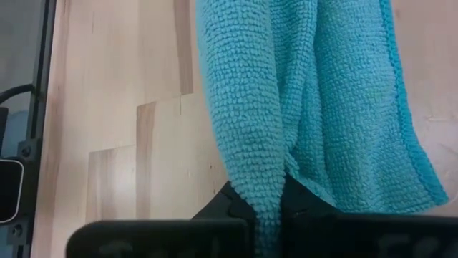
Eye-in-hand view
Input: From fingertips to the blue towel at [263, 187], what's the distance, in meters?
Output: 0.034
